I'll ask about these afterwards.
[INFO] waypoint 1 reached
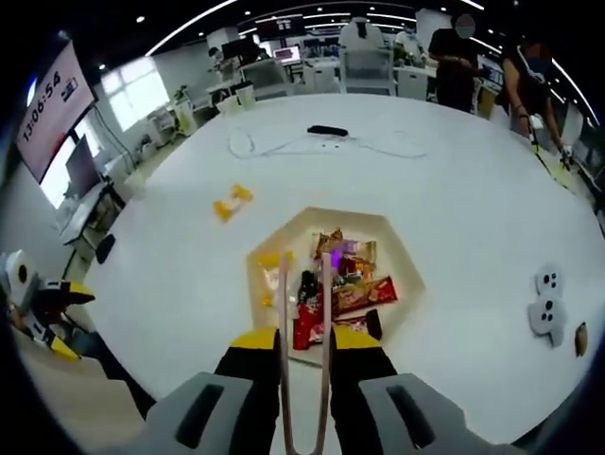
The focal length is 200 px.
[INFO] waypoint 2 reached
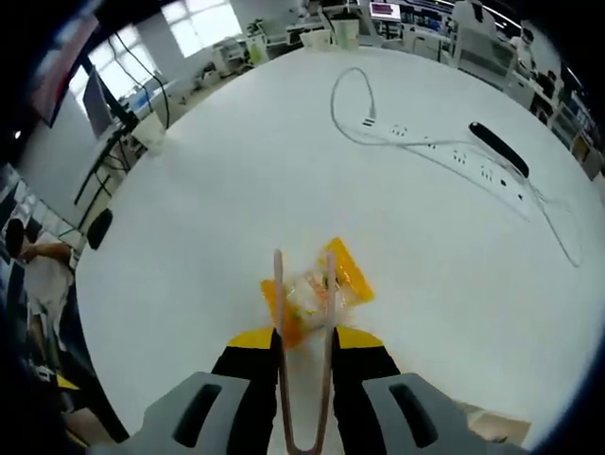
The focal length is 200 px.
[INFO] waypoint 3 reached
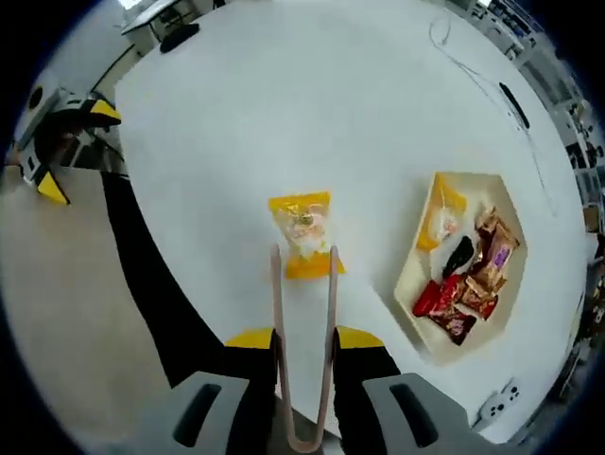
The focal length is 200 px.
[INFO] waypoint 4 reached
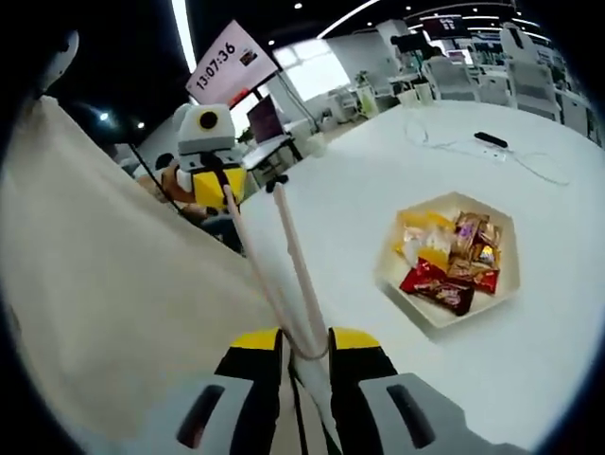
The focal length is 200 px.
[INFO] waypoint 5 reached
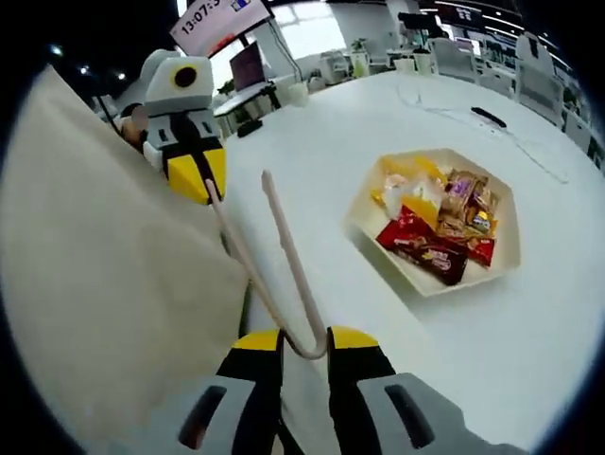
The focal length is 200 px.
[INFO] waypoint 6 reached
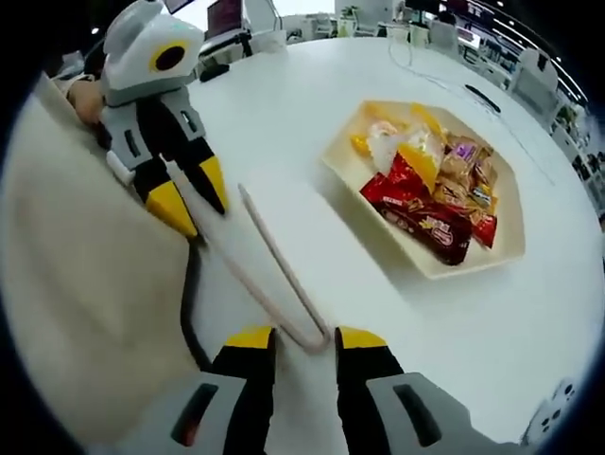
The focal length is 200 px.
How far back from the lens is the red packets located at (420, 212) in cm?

13.0 cm

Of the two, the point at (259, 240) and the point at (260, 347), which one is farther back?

The point at (259, 240)

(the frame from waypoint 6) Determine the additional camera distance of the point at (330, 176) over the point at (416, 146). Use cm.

4.9 cm

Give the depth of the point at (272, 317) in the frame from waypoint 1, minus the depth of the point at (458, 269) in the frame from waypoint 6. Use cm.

11.9 cm

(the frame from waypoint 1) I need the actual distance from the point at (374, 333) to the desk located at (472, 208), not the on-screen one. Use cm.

30.1 cm

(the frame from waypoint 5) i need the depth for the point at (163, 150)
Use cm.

12.5 cm

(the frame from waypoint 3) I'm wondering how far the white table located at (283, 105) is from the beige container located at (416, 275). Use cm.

22.6 cm

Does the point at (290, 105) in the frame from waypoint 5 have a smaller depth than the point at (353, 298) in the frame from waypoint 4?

No

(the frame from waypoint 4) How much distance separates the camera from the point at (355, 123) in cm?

373.3 cm

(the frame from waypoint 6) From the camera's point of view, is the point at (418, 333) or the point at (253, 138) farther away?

The point at (253, 138)

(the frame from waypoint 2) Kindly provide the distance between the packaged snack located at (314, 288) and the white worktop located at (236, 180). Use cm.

16.0 cm

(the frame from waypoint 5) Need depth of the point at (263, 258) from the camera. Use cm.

25.2 cm

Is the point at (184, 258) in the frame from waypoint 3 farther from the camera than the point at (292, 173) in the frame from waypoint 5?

No

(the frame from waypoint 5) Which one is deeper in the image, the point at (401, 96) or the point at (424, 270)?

The point at (401, 96)

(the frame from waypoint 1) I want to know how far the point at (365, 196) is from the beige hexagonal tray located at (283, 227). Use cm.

15.8 cm

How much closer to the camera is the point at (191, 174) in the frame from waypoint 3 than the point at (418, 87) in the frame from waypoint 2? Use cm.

7.7 cm

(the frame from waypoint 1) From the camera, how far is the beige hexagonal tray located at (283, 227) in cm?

27.5 cm

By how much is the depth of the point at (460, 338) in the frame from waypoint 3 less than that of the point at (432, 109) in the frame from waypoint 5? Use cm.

21.2 cm

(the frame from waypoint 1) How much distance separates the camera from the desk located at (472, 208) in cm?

27.8 cm

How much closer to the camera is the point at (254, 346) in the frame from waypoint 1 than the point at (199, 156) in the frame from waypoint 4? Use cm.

12.9 cm

